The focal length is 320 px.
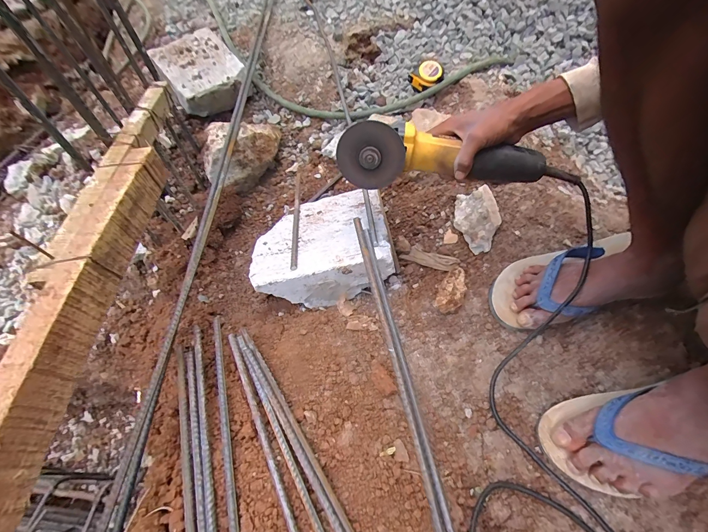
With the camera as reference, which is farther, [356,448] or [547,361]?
[547,361]

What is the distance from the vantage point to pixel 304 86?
88.2 cm

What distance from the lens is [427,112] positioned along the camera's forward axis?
79.4 centimetres

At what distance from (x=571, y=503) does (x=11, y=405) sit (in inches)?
24.03

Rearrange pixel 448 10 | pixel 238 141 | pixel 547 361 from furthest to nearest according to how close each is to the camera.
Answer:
1. pixel 448 10
2. pixel 238 141
3. pixel 547 361

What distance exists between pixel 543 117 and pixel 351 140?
25.8cm

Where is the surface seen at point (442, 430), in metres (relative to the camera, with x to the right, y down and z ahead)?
(0.121, 0.225, 0.438)

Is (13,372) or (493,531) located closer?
(13,372)

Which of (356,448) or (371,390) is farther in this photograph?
(371,390)

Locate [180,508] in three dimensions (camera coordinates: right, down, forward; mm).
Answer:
(-202, 282, 373)

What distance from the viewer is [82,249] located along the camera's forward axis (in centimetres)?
40.7

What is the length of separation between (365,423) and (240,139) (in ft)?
2.03

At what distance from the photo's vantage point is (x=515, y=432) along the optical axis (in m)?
0.44

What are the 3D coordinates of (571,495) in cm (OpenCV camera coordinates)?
(26.0, 27.4, 38.3)

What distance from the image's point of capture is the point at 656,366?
1.441 ft

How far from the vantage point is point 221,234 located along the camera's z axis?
70.3cm

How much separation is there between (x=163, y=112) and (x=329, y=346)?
0.54 metres

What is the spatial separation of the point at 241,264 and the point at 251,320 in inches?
5.83

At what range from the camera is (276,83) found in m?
0.90

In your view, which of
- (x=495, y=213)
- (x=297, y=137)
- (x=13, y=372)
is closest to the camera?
(x=13, y=372)

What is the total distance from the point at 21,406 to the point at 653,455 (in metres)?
0.66

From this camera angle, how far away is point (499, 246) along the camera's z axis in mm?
581

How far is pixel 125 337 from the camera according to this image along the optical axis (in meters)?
0.79
